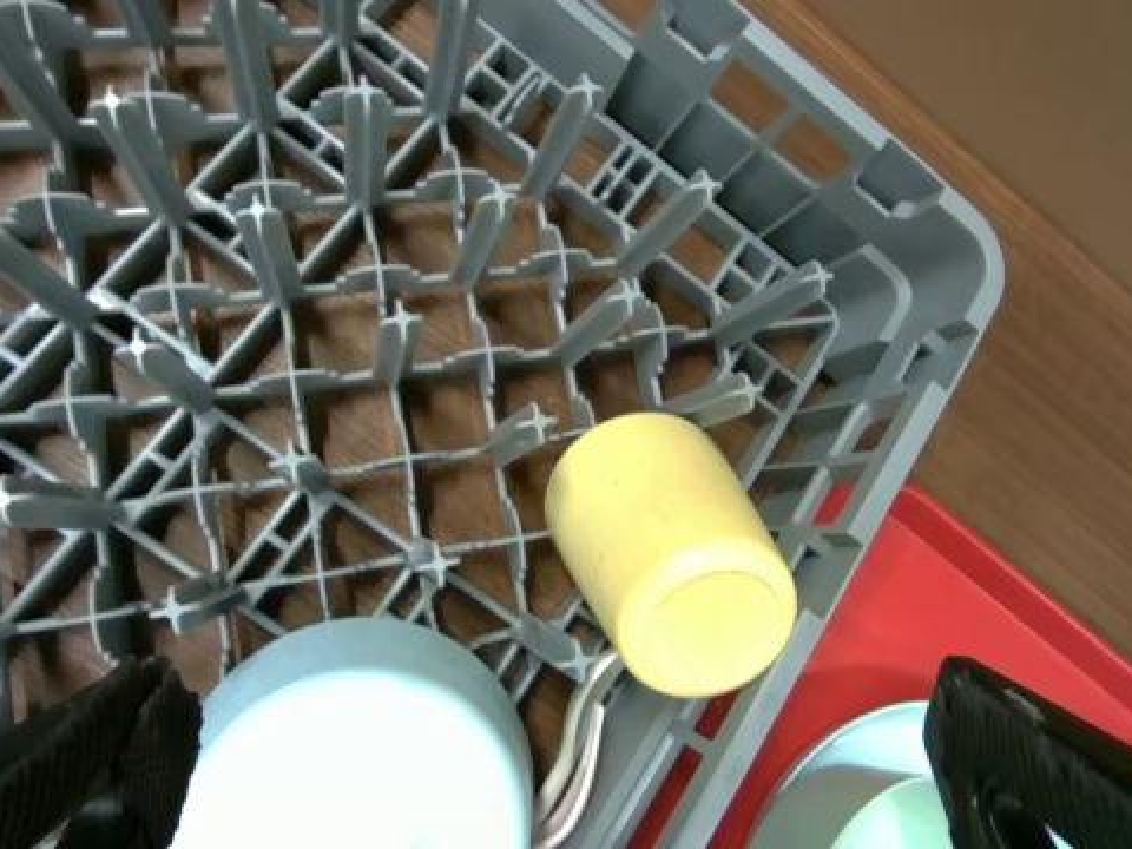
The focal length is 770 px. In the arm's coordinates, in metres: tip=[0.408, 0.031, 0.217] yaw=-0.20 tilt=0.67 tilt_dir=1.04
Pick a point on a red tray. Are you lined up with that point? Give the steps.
Red tray: at (942, 602)
Where the gripper would land if it went straight down: (423, 602)
Error right in the image ≈ 0.250 m
Error up in the image ≈ -0.002 m
Image right, in the arm's axes = (cos(yaw), sin(yaw)) = (cos(-0.20), sin(-0.20)) = (0.980, -0.199)
Image up, in the arm's axes = (-sin(yaw), cos(yaw)) = (0.199, 0.980)
Move = error right × image right + error up × image up = 0.250 × (0.980, -0.199) + (-0.002) × (0.199, 0.980) = (0.245, -0.052) m
New position = tip + move = (0.408, 0.031) + (0.245, -0.052) = (0.653, -0.021) m
Length of the move = √(0.245² + (-0.052)²) = 0.250 m
Lined up (within 0.02 m)? 0.250 ≥ 0.02, so no
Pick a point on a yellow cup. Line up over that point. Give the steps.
Yellow cup: at (652, 520)
Where the gripper would land if it went straight down: (423, 602)
Error right in the image ≈ 0.061 m
Error up in the image ≈ 0.030 m
Image right, in the arm's axes = (cos(yaw), sin(yaw)) = (cos(-0.20), sin(-0.20)) = (0.980, -0.199)
Image up, in the arm's axes = (-sin(yaw), cos(yaw)) = (0.199, 0.980)
Move = error right × image right + error up × image up = 0.061 × (0.980, -0.199) + 0.030 × (0.199, 0.980) = (0.066, 0.017) m
New position = tip + move = (0.408, 0.031) + (0.066, 0.017) = (0.474, 0.048) m
Length of the move = √(0.066² + 0.017²) = 0.068 m
Lined up before moving (within 0.02 m)? 0.068 ≥ 0.02, so no
